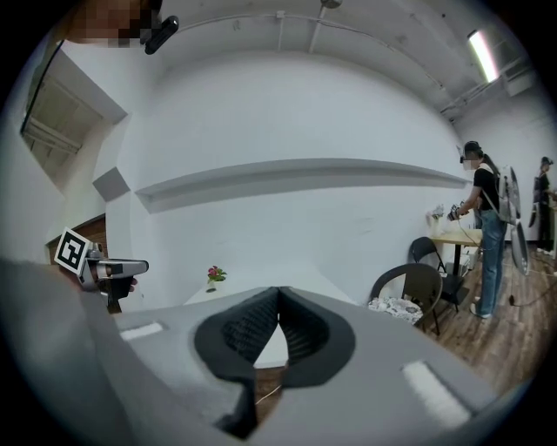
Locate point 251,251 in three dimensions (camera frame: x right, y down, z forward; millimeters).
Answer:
(-186, 202, 856)

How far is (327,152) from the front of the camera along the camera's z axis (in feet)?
2.511

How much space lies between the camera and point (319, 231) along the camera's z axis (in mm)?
902

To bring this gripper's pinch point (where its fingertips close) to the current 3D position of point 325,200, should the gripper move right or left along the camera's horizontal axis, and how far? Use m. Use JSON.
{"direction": "right", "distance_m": 0.342}

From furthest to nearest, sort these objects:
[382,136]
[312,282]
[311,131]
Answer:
1. [382,136]
2. [311,131]
3. [312,282]

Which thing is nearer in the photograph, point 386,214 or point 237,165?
point 237,165

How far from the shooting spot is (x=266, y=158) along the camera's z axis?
728 millimetres

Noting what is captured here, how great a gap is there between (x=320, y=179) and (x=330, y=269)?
2.178 feet

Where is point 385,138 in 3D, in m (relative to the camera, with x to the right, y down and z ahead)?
(0.901, -0.704, 0.833)

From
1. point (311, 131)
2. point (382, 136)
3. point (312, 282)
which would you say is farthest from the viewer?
point (382, 136)

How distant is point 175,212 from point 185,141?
506 millimetres

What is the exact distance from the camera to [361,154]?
791mm

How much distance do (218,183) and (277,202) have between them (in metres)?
0.440

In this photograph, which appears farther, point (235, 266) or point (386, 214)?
point (386, 214)

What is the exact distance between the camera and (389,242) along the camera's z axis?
0.954 metres

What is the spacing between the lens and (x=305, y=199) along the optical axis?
0.904 m

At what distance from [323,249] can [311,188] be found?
444 millimetres

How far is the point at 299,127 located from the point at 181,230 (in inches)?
43.00

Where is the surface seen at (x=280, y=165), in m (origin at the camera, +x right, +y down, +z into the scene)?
(0.006, -0.356, 0.795)

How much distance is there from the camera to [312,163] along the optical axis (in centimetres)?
81.9

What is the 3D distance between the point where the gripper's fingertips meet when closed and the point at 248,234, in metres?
0.780

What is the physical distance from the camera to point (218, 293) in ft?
2.322

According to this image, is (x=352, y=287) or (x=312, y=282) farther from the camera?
(x=352, y=287)

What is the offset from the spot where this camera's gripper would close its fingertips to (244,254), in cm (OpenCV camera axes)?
(-23.2, 17.3, 74.4)

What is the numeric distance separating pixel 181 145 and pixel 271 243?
0.915m

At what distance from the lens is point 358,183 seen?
0.950m

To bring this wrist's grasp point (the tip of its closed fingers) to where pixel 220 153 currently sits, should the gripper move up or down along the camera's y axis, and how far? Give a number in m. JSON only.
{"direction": "up", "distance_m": 0.463}
